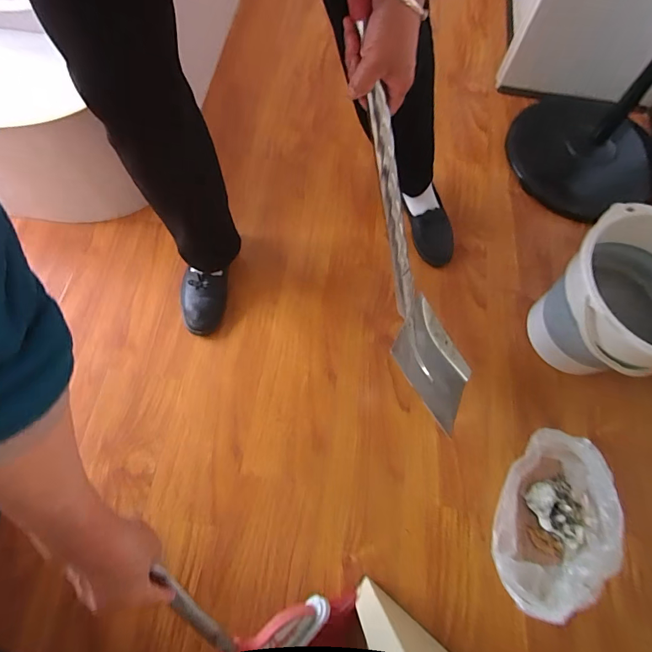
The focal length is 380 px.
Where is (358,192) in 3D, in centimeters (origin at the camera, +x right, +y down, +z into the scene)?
(7.6, -31.5, 90.6)

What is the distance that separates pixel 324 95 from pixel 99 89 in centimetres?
74.5

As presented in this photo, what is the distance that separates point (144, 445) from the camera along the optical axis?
69.6cm

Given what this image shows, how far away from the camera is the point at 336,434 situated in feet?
2.363

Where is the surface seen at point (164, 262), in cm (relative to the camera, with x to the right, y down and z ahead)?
(-35.1, -13.8, 83.1)

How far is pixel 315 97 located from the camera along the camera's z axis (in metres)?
1.018

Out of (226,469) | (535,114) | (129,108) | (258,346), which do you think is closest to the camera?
(129,108)

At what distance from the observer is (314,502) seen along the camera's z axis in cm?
67.7

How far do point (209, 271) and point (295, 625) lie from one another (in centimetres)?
59.4

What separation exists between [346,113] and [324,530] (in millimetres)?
968

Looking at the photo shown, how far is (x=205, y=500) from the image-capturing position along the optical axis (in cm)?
66.8

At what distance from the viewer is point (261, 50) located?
1074 mm

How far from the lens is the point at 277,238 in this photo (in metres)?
0.864

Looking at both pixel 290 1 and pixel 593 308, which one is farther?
pixel 290 1

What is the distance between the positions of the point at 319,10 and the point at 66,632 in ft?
5.092

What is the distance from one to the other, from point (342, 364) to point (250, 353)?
186 mm

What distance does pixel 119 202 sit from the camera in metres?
0.822

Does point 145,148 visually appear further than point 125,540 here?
Yes

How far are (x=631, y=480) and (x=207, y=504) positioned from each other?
2.525 feet

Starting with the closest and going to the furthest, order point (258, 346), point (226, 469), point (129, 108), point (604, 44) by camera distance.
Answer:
point (129, 108)
point (226, 469)
point (258, 346)
point (604, 44)

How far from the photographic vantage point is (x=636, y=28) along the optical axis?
0.791 m

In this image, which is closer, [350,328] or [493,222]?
[350,328]

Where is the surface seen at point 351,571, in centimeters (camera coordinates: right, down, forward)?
(4.2, 41.1, 64.0)
